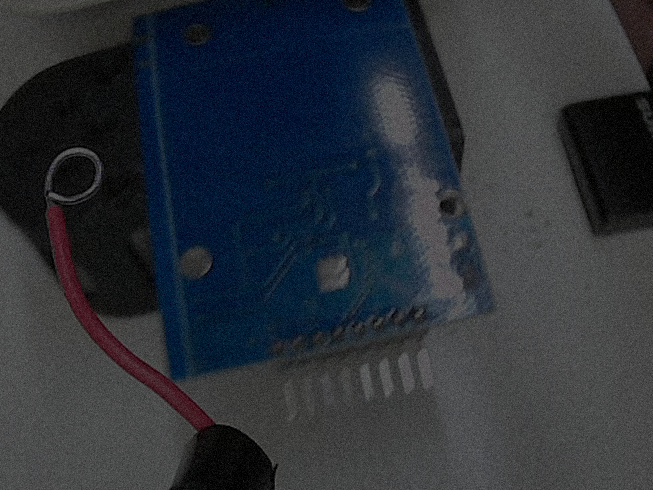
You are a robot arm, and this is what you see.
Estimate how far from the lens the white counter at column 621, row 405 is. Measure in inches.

11.6

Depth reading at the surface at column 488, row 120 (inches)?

13.6

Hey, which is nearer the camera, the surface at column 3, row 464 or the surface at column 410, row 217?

surface at column 410, row 217

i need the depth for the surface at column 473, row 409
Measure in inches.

11.8

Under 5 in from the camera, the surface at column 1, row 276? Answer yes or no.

no

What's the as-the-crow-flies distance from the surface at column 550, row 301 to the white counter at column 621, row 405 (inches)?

1.8

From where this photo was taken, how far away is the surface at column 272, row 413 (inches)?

11.9

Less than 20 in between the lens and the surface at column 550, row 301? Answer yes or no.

yes

